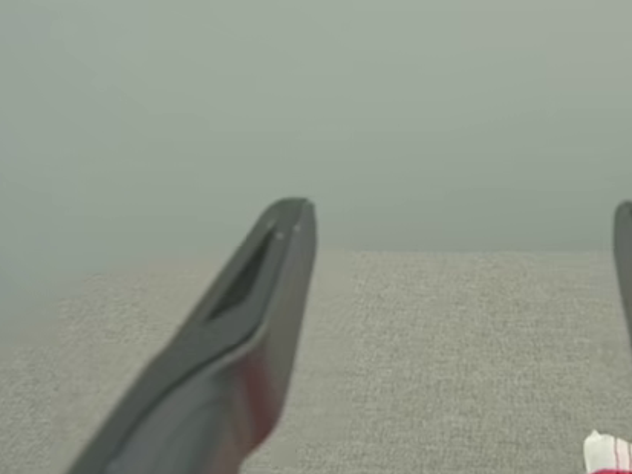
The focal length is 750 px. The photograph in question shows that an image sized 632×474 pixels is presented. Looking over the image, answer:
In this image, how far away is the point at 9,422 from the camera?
15.69 inches

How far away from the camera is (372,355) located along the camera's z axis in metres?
0.394

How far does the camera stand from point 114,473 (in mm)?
71

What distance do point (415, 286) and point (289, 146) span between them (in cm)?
38.0

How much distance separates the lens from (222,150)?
0.829m

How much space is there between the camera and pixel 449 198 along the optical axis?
79.8 cm

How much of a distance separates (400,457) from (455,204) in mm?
505

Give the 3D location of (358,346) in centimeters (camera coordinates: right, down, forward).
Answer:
(2.4, 5.8, 40.4)

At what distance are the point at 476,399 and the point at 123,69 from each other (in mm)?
593

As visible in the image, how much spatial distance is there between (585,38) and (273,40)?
1.021ft

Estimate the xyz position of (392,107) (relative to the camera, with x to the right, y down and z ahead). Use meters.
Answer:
(0.079, -0.133, 0.766)

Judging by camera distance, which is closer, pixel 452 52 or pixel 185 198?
pixel 452 52

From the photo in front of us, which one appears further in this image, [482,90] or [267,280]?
[482,90]

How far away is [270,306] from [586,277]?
40.0 centimetres

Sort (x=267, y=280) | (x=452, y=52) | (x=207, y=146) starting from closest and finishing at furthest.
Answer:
(x=267, y=280) → (x=452, y=52) → (x=207, y=146)

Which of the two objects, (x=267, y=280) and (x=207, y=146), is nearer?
(x=267, y=280)

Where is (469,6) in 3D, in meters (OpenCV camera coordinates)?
(0.147, -0.224, 0.704)

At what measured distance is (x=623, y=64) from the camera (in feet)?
2.278

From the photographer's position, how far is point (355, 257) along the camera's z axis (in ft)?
1.680

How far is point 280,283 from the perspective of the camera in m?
0.093

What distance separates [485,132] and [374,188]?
0.448 feet

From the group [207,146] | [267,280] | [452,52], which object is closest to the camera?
[267,280]

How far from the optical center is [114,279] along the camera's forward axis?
0.536 metres
